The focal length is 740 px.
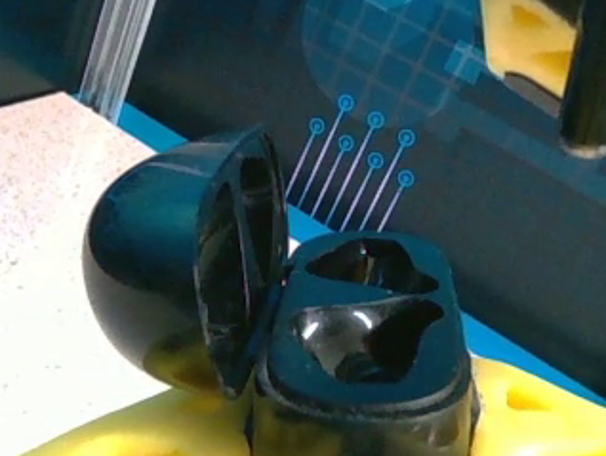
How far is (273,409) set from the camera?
0.066 m

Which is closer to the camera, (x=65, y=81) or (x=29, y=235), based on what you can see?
(x=29, y=235)

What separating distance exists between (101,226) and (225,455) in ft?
0.080

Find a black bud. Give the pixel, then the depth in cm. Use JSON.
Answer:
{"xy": [601, 4], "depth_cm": 6.2}

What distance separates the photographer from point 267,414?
2.64 inches

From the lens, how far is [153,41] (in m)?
0.844

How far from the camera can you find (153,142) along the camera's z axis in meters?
0.850

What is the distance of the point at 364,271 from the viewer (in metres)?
0.097

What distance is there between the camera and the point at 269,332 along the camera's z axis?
7.6cm

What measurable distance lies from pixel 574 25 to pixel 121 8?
79.7 centimetres

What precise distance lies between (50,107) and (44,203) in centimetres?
17.5

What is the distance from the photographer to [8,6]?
694 mm

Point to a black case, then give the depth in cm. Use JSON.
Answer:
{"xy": [355, 443], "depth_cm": 6.3}

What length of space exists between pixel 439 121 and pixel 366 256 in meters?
0.650

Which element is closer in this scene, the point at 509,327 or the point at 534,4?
the point at 534,4

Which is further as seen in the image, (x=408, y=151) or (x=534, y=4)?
(x=408, y=151)

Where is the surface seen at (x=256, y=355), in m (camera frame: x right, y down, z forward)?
(-0.004, 0.012, 0.073)

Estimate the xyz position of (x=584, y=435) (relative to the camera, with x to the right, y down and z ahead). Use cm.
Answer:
(2.7, 2.0, 7.1)

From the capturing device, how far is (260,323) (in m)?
0.082
